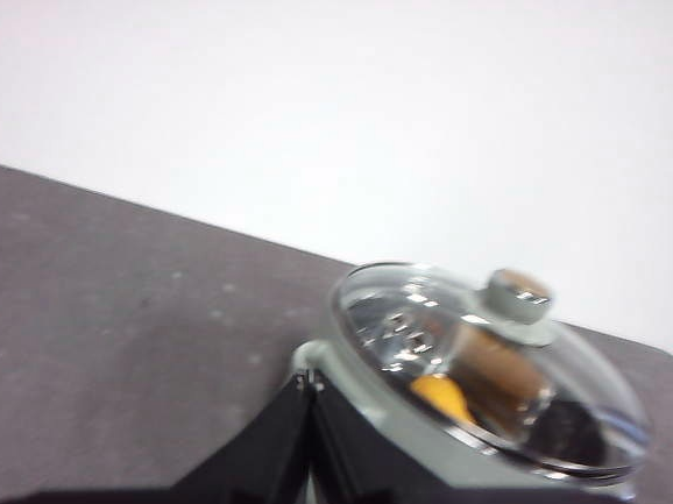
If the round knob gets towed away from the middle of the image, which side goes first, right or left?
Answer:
right
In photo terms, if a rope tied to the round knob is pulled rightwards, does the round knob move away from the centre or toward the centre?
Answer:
away from the centre
